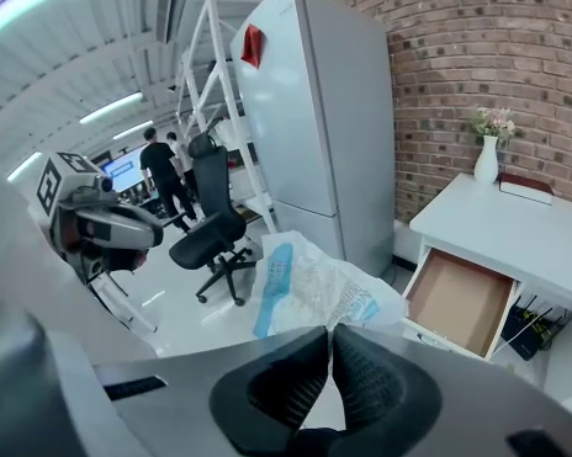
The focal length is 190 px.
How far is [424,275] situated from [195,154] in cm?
171.5

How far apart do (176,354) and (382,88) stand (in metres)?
2.095

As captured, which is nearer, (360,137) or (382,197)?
(360,137)

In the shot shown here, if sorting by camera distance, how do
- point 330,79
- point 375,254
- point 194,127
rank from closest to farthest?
point 330,79, point 375,254, point 194,127

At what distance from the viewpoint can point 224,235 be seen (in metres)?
1.312

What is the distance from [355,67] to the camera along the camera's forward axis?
1.904 feet

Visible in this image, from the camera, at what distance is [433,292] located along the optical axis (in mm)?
498

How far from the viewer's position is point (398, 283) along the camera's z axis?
115.0 cm

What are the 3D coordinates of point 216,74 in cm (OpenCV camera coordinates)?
(-43.7, -86.4, 90.1)

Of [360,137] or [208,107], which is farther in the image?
[208,107]

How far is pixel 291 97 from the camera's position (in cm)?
60.7

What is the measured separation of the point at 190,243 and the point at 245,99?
1.083 meters

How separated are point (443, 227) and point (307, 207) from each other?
1.892 ft

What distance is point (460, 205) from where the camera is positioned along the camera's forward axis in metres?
0.466

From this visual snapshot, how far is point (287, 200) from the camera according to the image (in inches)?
39.00

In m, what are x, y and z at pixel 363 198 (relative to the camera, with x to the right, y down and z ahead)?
(0.367, -0.146, 0.842)

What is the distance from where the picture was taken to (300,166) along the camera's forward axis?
764 mm

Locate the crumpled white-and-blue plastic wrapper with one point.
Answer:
[307,280]
